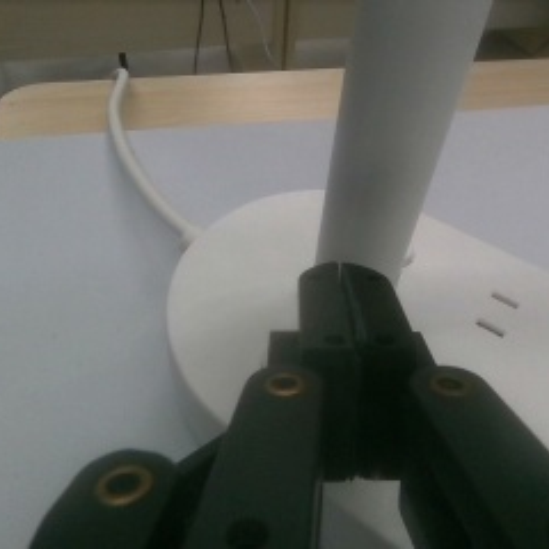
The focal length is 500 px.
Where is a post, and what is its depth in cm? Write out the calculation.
Location: (394, 126)
Edges: (338, 109), (442, 144)
Span in the image = sqrt((442 - 338)^2 + (144 - 109)^2) = 110 px
Real span ≈ 2.1 cm
Depth = focal length * real span / span in the image = 500 * 2.1 / 110 = 9.5 cm
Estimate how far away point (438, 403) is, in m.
0.068
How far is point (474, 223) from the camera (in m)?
0.217
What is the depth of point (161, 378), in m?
0.157
